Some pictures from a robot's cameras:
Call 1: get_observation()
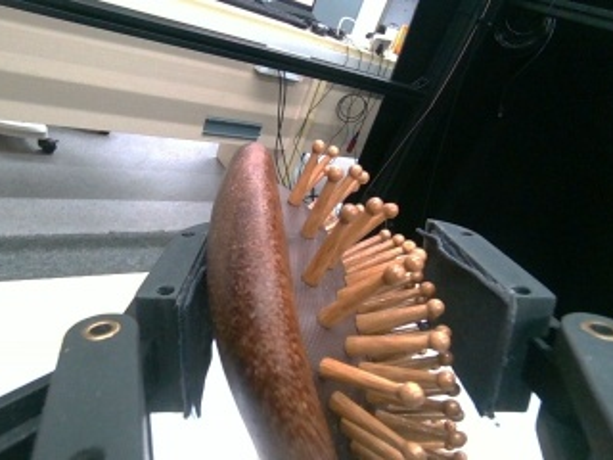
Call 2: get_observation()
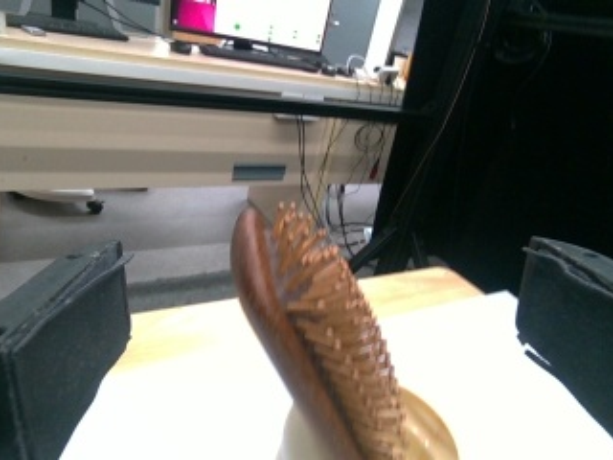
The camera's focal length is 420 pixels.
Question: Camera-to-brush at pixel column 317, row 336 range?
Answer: Around 13.9 centimeters.

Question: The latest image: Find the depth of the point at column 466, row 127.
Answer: Somewhere near 139.0 centimeters.

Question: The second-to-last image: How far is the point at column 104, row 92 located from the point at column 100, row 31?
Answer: About 17.0 centimeters.

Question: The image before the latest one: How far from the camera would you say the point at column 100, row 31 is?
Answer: It's about 104.7 centimeters away.

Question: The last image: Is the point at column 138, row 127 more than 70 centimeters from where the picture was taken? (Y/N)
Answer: Y

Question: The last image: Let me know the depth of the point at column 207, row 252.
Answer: Its depth is about 169.3 centimeters.

